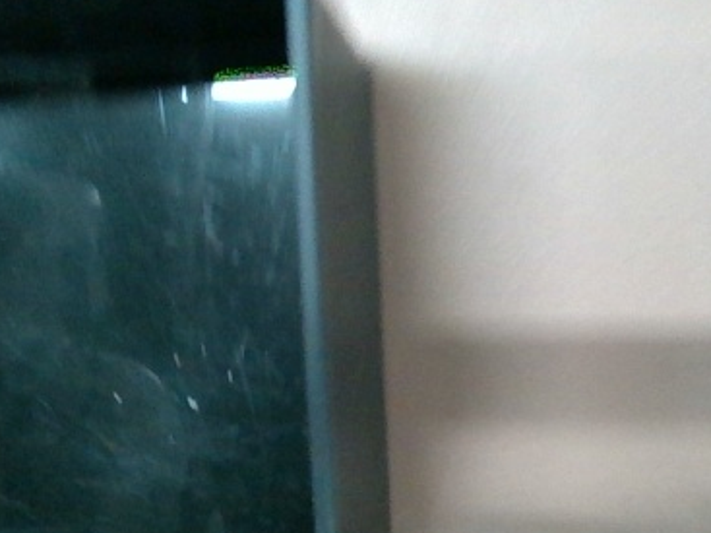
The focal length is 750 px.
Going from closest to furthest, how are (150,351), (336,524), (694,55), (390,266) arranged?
(336,524), (694,55), (390,266), (150,351)

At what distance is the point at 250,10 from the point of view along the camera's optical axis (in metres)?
0.22

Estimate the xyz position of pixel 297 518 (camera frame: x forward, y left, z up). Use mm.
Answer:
(269, 21, -91)

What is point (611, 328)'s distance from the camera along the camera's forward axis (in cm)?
23.7

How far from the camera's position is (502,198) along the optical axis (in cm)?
24.3

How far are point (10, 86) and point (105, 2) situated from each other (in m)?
0.09

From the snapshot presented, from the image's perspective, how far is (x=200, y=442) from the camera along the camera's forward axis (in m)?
0.28

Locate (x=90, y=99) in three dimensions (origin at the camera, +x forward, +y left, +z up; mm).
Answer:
(273, 91, 57)

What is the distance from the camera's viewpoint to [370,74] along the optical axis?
250 millimetres

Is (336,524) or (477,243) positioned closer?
(336,524)

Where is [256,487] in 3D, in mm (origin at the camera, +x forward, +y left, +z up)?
(271, 35, -80)

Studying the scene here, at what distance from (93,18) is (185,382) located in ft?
0.40

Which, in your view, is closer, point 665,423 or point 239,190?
point 665,423

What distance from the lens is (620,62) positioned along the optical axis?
0.23 meters

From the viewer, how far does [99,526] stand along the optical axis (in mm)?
288

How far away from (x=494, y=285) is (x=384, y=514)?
0.09m

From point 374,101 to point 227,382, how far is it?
110 mm

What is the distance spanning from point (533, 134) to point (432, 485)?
0.407ft

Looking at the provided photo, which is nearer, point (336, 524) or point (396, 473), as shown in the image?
point (336, 524)

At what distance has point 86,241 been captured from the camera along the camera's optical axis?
278mm

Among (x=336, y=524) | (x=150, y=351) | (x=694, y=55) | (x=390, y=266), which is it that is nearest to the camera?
(x=336, y=524)

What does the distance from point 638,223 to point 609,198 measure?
12mm

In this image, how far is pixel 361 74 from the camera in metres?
0.23
